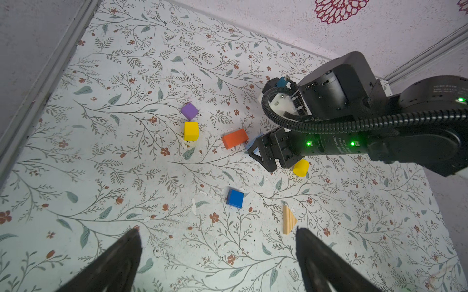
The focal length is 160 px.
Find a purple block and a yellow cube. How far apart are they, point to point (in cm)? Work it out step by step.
Purple block: pixel (189, 111), depth ≈ 38.4 cm
Yellow cube: pixel (190, 128), depth ≈ 35.4 cm
Gap in the image plane ≈ 4.2 cm
Depth gap = 38.4 - 35.4 = 3.0 cm
Straight-line distance = √(gap in the image plane² + depth gap²) = √(4.2² + 3.0²) = 5.2 cm
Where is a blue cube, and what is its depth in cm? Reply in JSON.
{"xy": [234, 196], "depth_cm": 34.4}
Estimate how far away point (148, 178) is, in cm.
32.4
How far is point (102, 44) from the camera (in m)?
0.398
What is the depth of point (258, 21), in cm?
59.5
